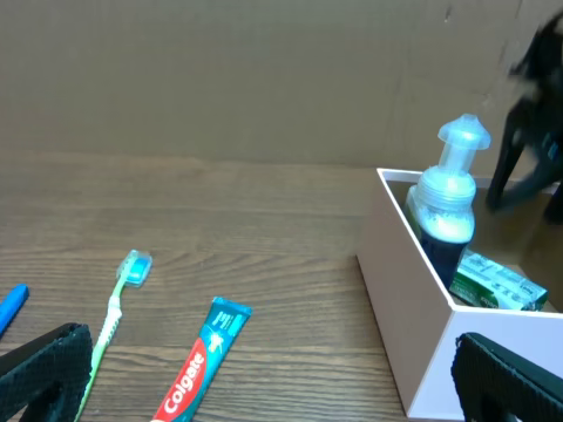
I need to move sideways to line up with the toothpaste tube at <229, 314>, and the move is 34 millimeters left.
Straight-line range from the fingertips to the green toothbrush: 293 millimeters.
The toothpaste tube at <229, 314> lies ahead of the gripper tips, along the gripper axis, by 175 millimeters.
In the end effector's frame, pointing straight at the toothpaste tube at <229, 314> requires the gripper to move down.
